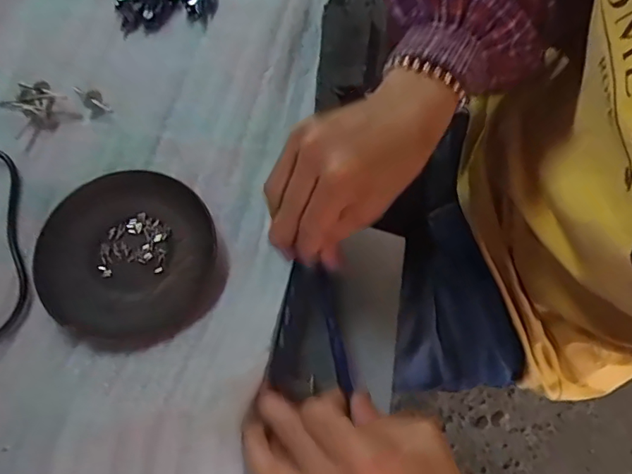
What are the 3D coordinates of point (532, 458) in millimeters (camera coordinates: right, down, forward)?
(381, 390, 898)

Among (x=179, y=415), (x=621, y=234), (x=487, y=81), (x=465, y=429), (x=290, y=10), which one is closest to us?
(x=621, y=234)

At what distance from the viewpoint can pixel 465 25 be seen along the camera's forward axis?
0.31m

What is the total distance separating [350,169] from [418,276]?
206 millimetres

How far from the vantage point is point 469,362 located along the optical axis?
0.43 metres

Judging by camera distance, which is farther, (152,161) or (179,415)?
(152,161)

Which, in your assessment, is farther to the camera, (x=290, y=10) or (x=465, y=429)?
(x=465, y=429)

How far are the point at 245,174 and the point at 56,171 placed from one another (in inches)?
5.29

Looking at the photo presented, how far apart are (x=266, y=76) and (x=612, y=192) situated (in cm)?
25.9

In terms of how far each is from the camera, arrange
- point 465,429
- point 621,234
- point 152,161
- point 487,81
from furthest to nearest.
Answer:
point 465,429 > point 152,161 > point 487,81 > point 621,234

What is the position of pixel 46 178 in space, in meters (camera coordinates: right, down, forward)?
(-0.192, -0.041, 0.362)

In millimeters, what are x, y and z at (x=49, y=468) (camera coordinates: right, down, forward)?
(-154, 133, 294)

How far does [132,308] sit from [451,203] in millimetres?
294

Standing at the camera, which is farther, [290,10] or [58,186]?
[290,10]

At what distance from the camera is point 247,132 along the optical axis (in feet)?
1.28

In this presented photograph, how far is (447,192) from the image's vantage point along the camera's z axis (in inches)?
18.69

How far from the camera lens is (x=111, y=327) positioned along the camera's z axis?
32.9cm

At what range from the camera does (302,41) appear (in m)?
0.42

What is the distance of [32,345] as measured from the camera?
0.32m

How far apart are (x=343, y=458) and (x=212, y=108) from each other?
0.27 m

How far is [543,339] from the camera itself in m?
0.43

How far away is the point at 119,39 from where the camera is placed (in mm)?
403

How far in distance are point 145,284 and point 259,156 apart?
0.407 ft
